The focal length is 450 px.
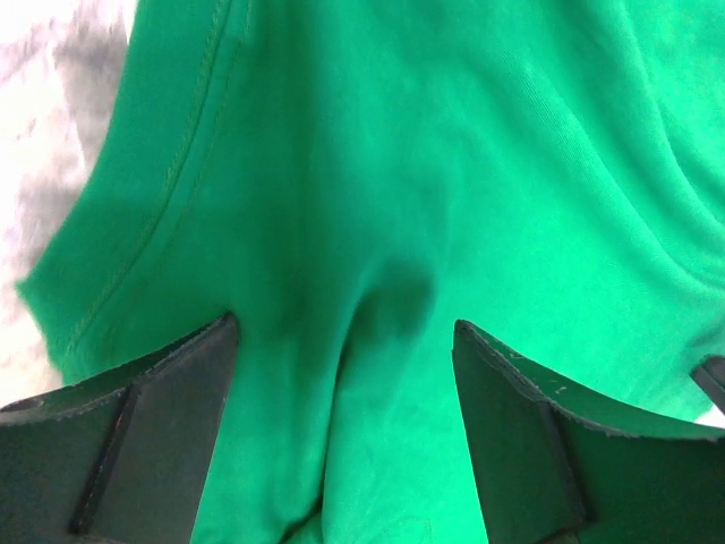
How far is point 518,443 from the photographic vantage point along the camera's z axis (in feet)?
0.289

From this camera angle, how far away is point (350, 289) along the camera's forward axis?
6.34 inches

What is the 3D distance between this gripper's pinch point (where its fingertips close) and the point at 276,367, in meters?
0.038

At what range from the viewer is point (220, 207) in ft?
0.440

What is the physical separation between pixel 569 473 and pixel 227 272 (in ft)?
0.372

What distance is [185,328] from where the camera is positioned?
0.146m

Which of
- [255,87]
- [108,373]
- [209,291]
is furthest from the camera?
[209,291]

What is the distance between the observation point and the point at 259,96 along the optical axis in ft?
0.406

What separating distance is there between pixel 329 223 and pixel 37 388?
0.102 metres

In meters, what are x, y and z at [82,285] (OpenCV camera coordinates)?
(-0.078, 0.003, 0.123)

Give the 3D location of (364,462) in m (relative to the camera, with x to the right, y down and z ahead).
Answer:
(0.002, 0.093, 0.219)

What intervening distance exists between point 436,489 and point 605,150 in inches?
8.12

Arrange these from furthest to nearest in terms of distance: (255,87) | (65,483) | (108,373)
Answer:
1. (255,87)
2. (108,373)
3. (65,483)

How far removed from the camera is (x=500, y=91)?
156 mm

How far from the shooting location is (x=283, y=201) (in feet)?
0.464

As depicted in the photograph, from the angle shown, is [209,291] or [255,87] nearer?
[255,87]

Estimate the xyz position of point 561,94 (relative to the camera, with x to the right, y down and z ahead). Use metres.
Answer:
(0.077, -0.070, 0.170)

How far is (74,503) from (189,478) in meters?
0.046

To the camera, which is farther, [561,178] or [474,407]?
[561,178]

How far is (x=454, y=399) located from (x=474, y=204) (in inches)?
4.15

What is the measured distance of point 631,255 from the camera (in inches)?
9.48

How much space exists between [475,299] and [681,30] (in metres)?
0.141

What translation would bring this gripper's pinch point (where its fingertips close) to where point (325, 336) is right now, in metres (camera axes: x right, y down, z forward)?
(-0.007, 0.005, 0.017)

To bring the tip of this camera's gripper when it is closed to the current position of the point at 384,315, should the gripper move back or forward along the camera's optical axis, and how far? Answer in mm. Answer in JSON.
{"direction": "forward", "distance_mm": 28}

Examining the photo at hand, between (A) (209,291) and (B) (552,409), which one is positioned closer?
(B) (552,409)

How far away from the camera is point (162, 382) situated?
0.314 feet

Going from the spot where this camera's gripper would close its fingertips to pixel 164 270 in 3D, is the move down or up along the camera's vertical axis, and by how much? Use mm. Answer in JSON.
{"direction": "up", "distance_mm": 19}
